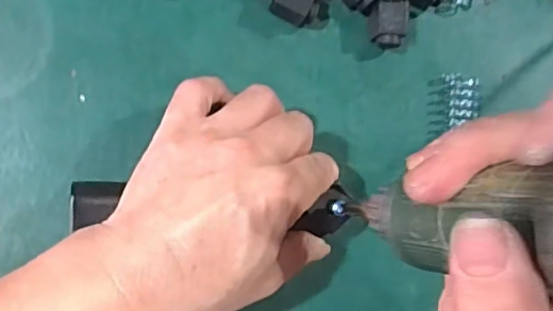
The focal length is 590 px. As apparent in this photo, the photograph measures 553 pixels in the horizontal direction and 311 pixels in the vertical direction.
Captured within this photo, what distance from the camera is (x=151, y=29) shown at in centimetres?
34.2

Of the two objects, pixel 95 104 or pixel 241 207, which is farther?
pixel 95 104

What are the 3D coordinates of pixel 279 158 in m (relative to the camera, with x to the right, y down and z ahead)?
(0.001, 0.002, 0.277)

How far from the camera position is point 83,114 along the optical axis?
13.12 inches

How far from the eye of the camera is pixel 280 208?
0.837ft

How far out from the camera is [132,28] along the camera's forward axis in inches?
13.38

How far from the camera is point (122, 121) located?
336 mm

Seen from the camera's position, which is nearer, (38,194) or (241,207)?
(241,207)

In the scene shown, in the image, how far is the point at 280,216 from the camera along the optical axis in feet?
0.840

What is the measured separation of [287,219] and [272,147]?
35 mm

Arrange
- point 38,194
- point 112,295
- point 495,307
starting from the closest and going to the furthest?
point 495,307 < point 112,295 < point 38,194

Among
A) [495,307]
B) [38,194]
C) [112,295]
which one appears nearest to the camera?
[495,307]

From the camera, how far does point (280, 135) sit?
28.1cm

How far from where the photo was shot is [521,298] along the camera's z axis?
15.5 cm

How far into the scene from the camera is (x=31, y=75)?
0.331 meters

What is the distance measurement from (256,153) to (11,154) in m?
0.153

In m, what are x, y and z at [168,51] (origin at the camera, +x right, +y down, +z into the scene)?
(-0.062, -0.059, 0.342)

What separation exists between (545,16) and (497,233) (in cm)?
27.4

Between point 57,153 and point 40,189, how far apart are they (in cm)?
2.2

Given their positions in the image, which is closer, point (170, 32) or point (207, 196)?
point (207, 196)

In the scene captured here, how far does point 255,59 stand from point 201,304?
15.8 cm

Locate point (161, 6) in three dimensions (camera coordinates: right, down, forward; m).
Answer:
(-0.066, -0.084, 0.343)

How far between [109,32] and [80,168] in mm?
78
